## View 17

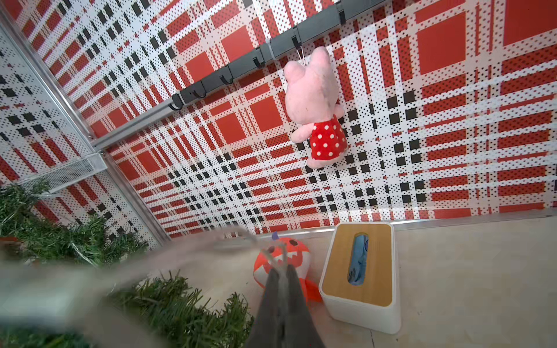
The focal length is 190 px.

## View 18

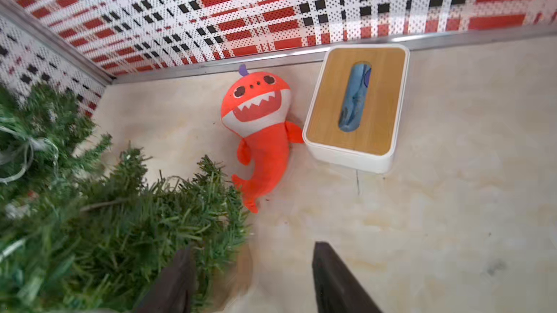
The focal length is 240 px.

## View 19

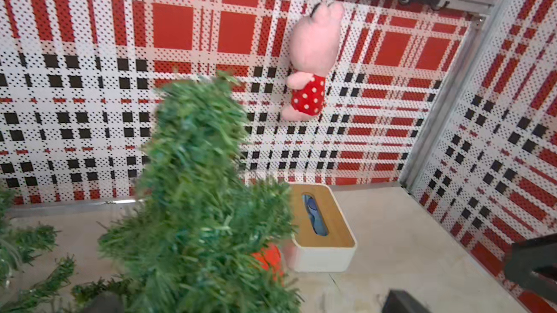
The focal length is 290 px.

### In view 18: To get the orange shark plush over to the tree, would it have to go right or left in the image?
left

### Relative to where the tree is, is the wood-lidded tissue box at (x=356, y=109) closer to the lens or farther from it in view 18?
farther

